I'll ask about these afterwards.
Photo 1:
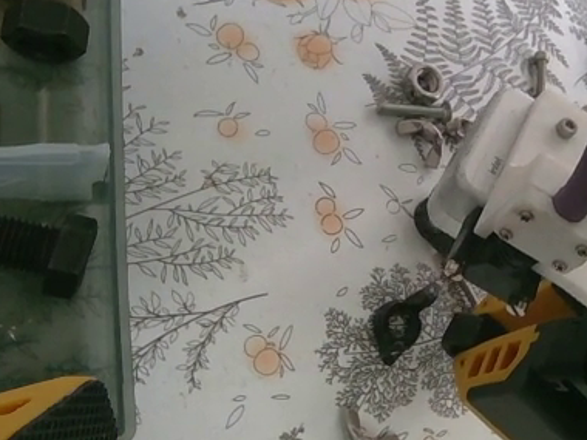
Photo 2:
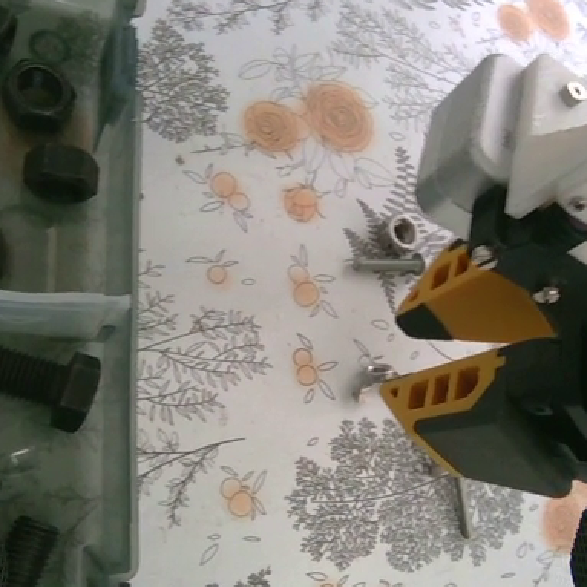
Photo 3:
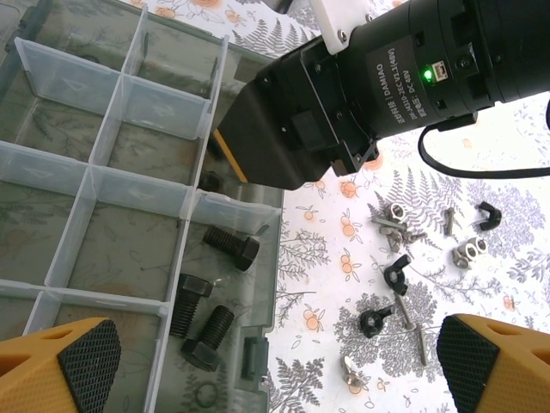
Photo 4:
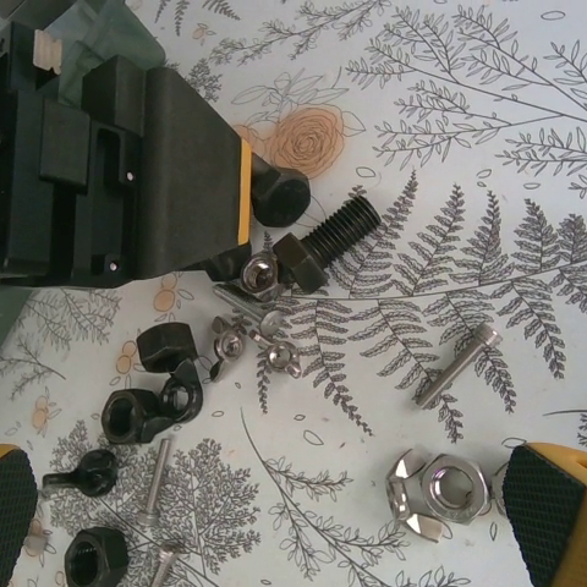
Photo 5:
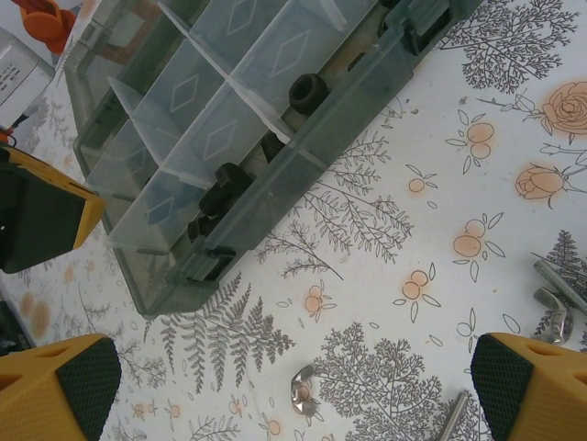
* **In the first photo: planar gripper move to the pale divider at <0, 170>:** left by 11.2 centimetres, up by 0.1 centimetres
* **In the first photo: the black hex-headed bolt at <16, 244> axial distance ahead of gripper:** 8.7 centimetres
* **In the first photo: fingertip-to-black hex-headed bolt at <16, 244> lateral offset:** left by 11.6 centimetres
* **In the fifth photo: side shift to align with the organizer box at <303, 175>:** right by 0.5 centimetres
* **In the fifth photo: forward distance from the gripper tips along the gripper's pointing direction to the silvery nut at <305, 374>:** 8.5 centimetres
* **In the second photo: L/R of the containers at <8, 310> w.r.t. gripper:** left
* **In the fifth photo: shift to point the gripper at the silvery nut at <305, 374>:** right by 0.6 centimetres, down by 10.7 centimetres
